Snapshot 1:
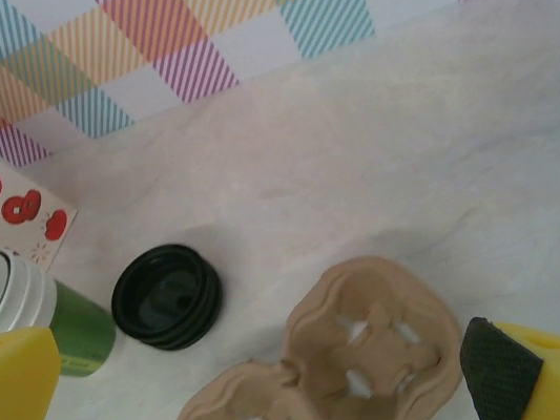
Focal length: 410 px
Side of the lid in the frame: left.
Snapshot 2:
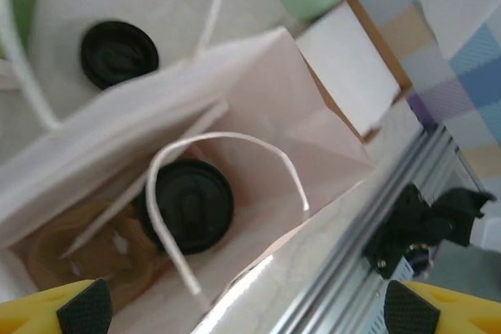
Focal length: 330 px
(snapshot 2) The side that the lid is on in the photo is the left.
